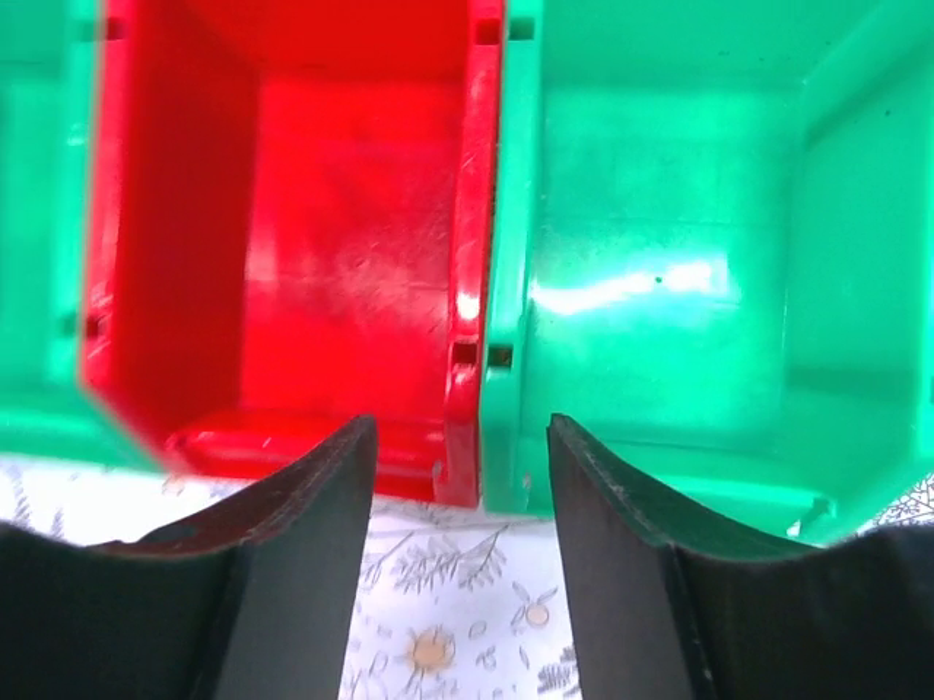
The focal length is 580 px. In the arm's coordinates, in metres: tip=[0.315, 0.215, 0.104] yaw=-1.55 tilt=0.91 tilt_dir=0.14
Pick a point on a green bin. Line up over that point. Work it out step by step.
Green bin: pixel (711, 280)
Spot straight below the gripper: (468, 426)
Offset right in the image ≈ 0.084 m
Offset up in the image ≈ 0.051 m
Image right, in the arm's axes = (cos(yaw), sin(yaw)) = (cos(-1.55), sin(-1.55)) = (0.021, -1.000)
Image up, in the arm's axes = (-sin(yaw), cos(yaw)) = (1.000, 0.021)
Move = offset right × image right + offset up × image up = 0.084 × (0.021, -1.000) + 0.051 × (1.000, 0.021) = (0.053, -0.083) m
Target = tip + move = (0.315, 0.215) + (0.053, -0.083) = (0.368, 0.132) m
Distance to move = √(0.053² + (-0.083)²) = 0.098 m
Lined up to begin with (within 0.02 m)? 0.098 ≥ 0.02, so no
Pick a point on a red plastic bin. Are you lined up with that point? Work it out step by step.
Red plastic bin: pixel (289, 248)
Spot straight below the gripper: (468, 426)
Offset right in the image ≈ -0.089 m
Offset up in the image ≈ 0.067 m
Image right, in the arm's axes = (cos(yaw), sin(yaw)) = (cos(-1.55), sin(-1.55)) = (0.021, -1.000)
Image up, in the arm's axes = (-sin(yaw), cos(yaw)) = (1.000, 0.021)
Move = offset right × image right + offset up × image up = -0.089 × (0.021, -1.000) + 0.067 × (1.000, 0.021) = (0.065, 0.090) m
Target = tip + move = (0.315, 0.215) + (0.065, 0.090) = (0.380, 0.305) m
Distance to move = √(0.065² + 0.090²) = 0.111 m
Lined up (within 0.02 m)? 0.111 ≥ 0.02, so no
